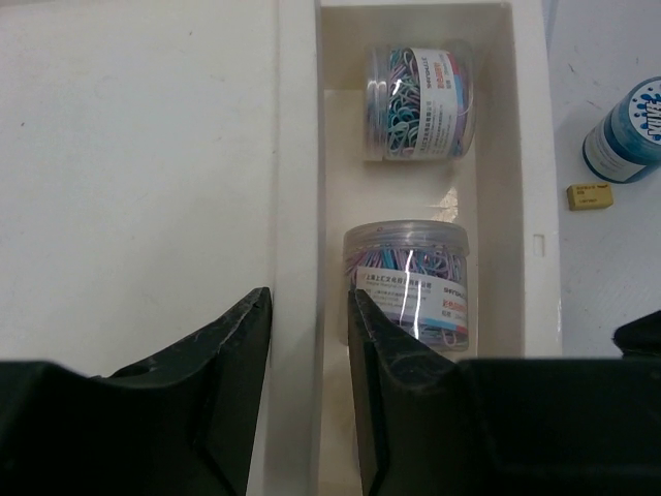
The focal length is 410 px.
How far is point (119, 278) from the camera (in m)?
0.171
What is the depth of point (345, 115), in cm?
24.2
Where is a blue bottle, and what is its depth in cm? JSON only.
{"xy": [630, 128], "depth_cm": 31.7}
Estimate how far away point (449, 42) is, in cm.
20.1
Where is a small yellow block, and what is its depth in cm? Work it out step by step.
Position in the image: (589, 197)
Endpoints: (588, 183), (590, 208)
Apparent span = √((590 - 588)² + (208 - 183)²) = 25 px
Real span ≈ 2.4 cm
Depth = focal length · real span / apparent span = 410 · 2.4 / 25 = 39.4 cm
